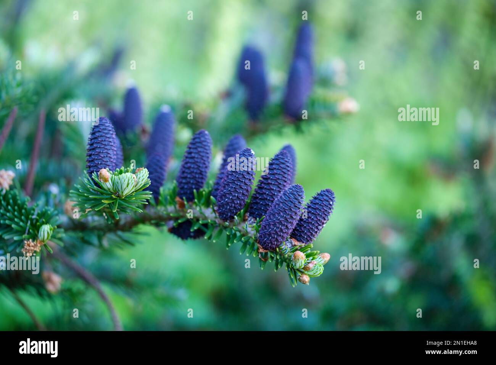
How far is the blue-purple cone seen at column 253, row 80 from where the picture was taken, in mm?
I'd estimate 544 millimeters.

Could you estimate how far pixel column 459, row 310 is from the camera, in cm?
Maybe 62.9 centimeters.

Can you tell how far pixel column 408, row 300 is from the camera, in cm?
About 64.8 centimeters.

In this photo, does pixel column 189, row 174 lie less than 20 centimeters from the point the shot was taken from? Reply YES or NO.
NO

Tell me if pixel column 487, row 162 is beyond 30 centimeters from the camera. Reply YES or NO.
YES

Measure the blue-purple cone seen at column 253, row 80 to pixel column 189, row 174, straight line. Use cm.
Best guess: 18.1 centimeters.

